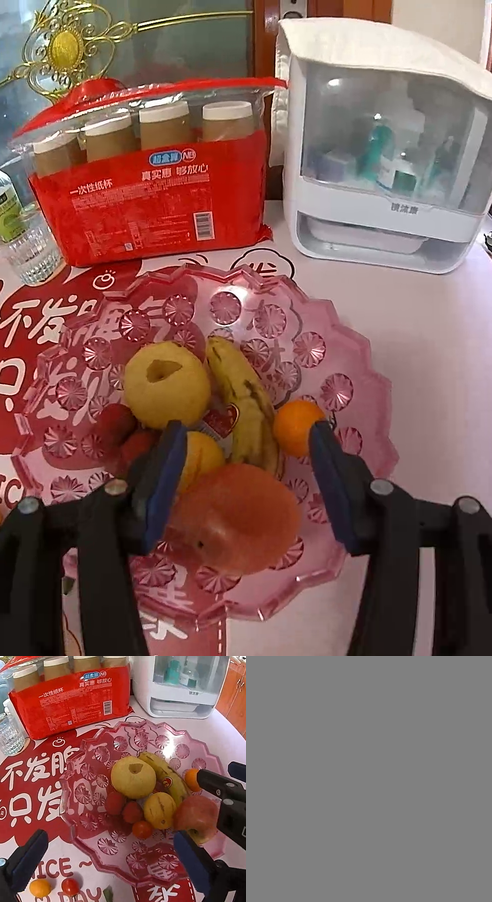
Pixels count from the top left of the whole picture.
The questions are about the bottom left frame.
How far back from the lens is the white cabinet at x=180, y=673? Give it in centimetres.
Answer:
about 25.3 centimetres
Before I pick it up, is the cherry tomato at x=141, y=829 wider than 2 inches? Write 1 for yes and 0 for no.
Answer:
0
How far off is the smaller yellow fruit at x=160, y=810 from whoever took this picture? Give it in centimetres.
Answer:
about 19.0 centimetres
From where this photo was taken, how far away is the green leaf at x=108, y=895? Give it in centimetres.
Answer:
about 18.2 centimetres
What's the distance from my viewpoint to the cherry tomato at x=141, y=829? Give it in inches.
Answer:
about 7.8 inches
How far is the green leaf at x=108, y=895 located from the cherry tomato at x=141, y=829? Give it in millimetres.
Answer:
about 114 millimetres
